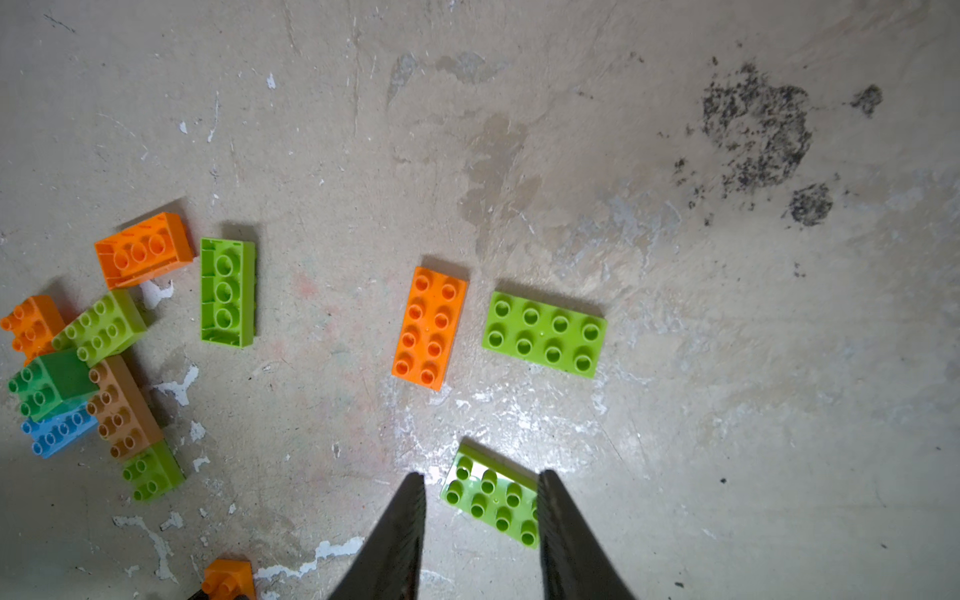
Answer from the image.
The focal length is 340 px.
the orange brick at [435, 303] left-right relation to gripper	left
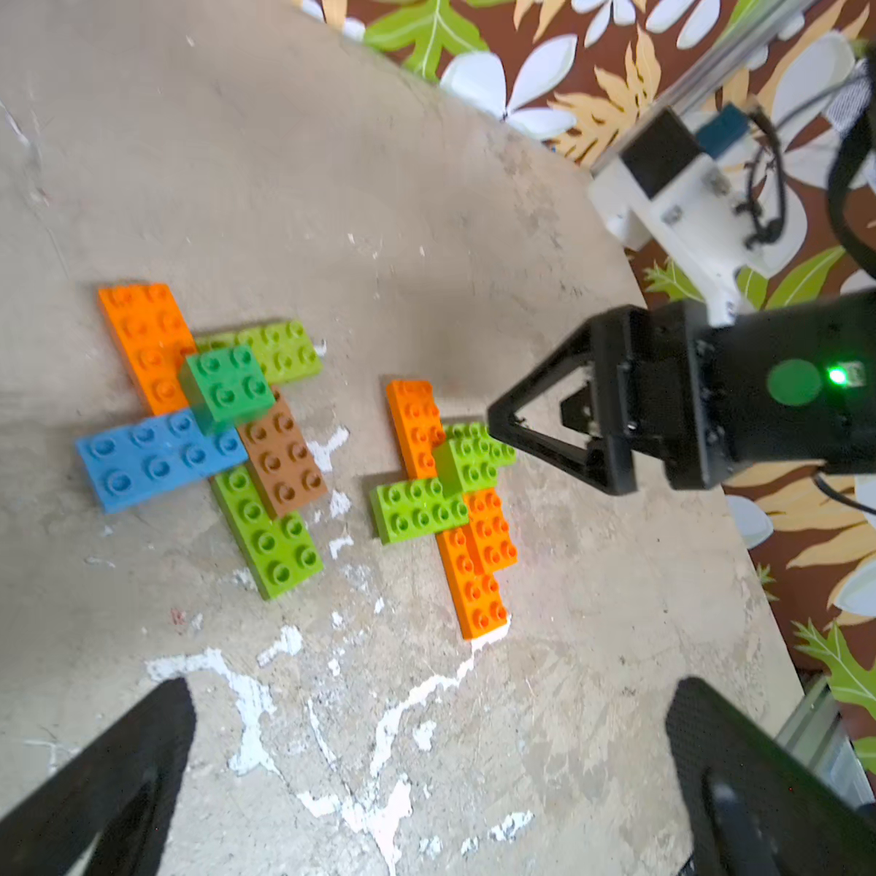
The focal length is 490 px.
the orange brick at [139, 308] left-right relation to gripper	left
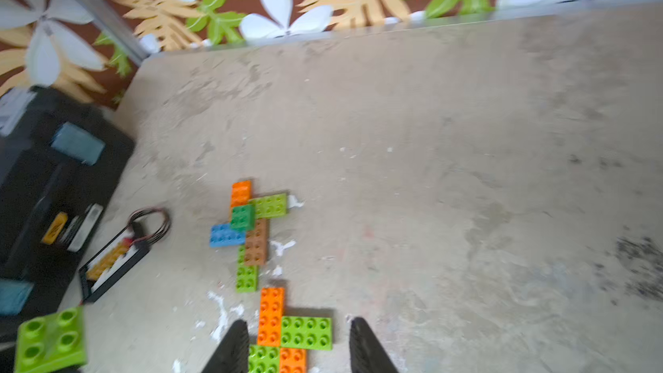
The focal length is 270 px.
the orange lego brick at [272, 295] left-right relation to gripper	left
